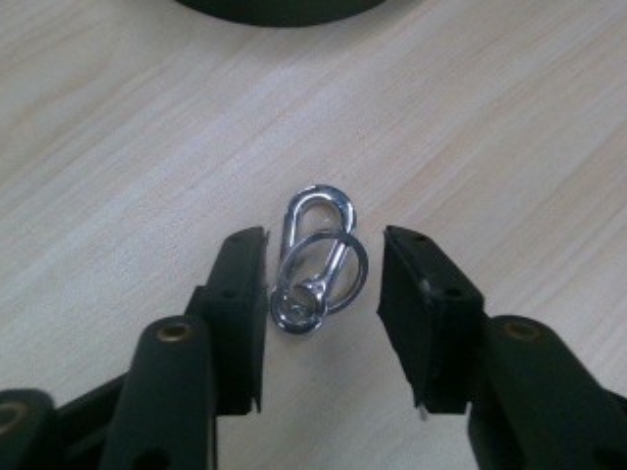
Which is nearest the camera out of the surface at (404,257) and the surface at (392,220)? surface at (404,257)
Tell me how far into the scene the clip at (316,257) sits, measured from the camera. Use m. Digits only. 0.144
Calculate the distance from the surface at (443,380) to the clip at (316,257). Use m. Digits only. 0.071
